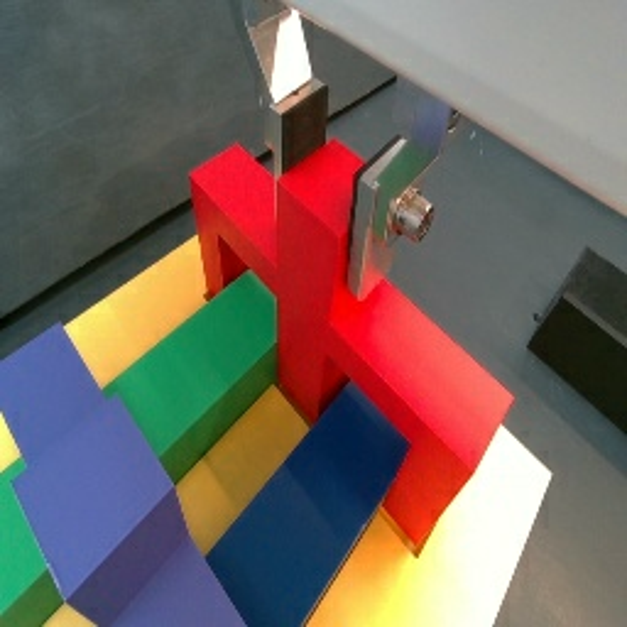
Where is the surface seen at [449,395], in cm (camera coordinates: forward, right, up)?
(13.6, 5.1, -2.1)

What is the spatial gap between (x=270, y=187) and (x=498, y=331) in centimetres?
22.8

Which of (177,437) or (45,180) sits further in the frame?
(45,180)

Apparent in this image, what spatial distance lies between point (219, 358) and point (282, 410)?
41mm

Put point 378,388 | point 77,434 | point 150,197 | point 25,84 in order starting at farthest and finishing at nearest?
point 150,197, point 25,84, point 378,388, point 77,434

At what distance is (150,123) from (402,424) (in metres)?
0.289

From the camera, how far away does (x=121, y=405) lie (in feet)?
0.367

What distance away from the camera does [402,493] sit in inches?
6.36

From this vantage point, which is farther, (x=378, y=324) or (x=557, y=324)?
(x=557, y=324)

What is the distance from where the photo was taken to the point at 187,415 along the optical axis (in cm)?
16.5

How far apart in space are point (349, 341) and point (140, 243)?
0.242m

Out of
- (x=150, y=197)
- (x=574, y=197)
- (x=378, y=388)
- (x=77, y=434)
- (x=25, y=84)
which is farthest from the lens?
(x=574, y=197)

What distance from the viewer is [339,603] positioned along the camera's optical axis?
161 mm

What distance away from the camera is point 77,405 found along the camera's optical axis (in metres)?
0.145

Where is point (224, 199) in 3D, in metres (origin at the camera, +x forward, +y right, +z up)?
(0.179, -0.038, 0.041)

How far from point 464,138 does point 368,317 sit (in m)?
0.395

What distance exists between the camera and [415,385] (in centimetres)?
13.7

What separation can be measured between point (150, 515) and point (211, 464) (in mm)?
85

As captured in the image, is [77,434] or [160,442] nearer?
[77,434]

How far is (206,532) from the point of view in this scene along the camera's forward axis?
168mm

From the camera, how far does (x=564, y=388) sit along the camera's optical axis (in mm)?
297

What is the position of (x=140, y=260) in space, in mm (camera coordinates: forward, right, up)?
(312, -135, 34)

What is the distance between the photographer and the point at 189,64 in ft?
1.115
